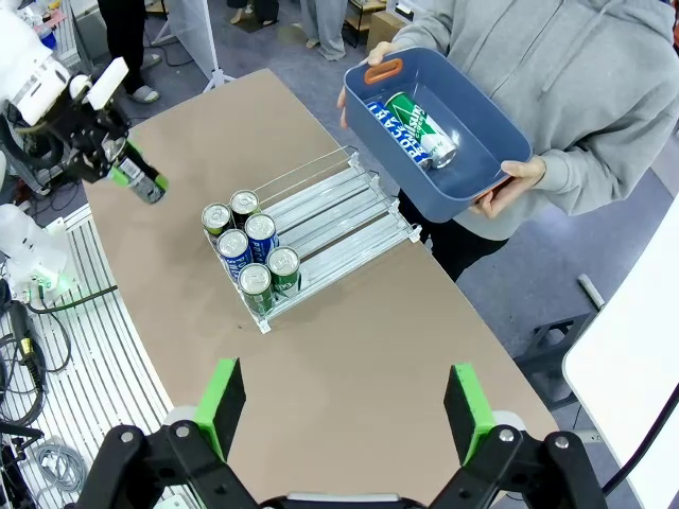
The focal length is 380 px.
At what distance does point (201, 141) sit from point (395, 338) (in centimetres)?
64.7

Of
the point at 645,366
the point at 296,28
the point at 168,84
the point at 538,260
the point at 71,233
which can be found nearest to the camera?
the point at 645,366

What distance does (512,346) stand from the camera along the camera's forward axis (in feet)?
5.47

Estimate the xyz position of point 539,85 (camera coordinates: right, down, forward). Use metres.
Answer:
(0.319, -0.282, 0.504)

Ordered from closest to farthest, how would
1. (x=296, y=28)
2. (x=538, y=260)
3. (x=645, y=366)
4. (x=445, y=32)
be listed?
(x=445, y=32)
(x=645, y=366)
(x=538, y=260)
(x=296, y=28)

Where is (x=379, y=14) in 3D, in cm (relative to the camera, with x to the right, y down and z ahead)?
(24.5, -151.1, 197.6)

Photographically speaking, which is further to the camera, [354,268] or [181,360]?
[354,268]

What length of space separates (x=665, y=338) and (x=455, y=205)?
0.84 m

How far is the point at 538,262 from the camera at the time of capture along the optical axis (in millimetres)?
1856

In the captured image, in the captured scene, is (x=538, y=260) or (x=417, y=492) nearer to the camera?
(x=417, y=492)

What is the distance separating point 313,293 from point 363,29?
2152 millimetres

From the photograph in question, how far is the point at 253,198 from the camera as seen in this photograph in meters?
0.67

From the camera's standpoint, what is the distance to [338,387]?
66.9 cm

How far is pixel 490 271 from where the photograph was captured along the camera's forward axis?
1810 mm

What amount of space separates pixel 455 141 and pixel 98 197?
0.80 m

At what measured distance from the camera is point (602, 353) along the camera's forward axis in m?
0.74

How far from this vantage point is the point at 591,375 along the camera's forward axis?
0.71 m

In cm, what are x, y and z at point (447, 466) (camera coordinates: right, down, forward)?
(20.1, 37.8, 62.2)

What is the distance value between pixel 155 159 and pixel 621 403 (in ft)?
4.18

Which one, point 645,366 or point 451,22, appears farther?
point 645,366

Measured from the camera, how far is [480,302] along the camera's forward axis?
5.732 feet

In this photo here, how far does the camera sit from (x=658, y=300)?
2.655 feet

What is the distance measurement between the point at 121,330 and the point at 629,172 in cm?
109.0
